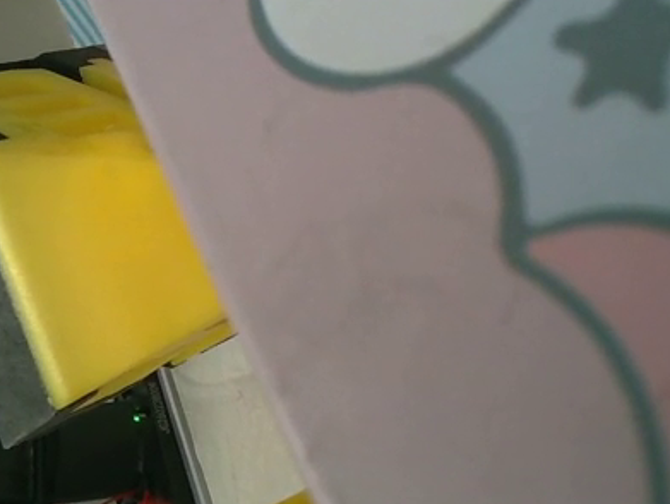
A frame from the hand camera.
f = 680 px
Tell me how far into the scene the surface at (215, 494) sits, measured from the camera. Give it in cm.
36.6
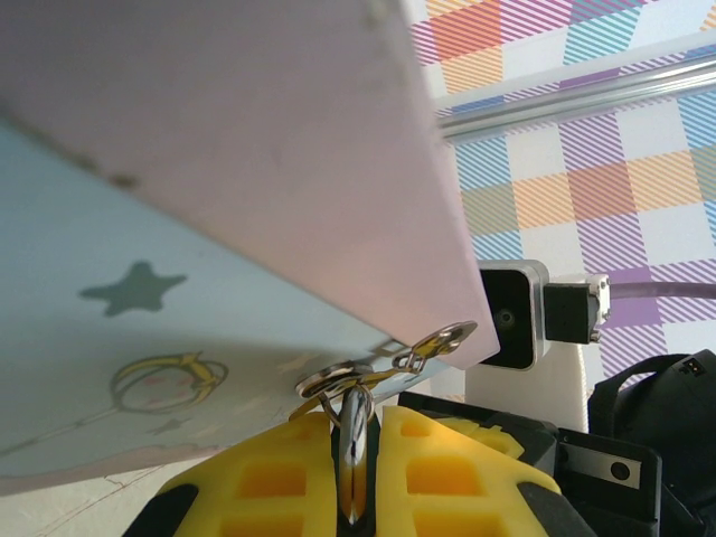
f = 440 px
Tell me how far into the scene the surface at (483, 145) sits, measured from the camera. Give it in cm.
79.2
